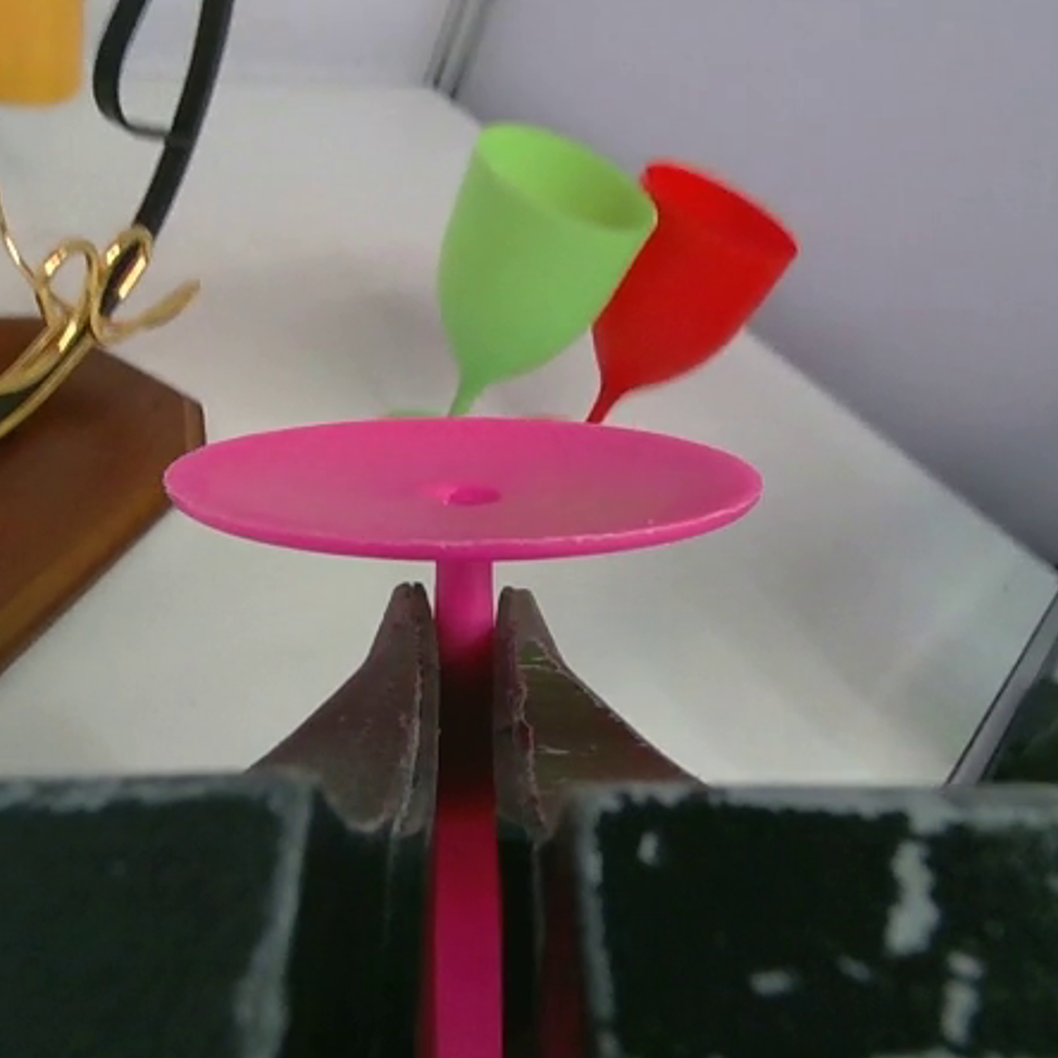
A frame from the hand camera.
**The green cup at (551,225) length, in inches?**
4.5 in

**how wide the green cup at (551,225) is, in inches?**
2.9 in

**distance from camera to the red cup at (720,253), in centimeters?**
40.8 cm

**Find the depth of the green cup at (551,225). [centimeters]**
36.0 cm

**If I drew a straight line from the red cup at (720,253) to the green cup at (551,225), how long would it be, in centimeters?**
9.1 cm

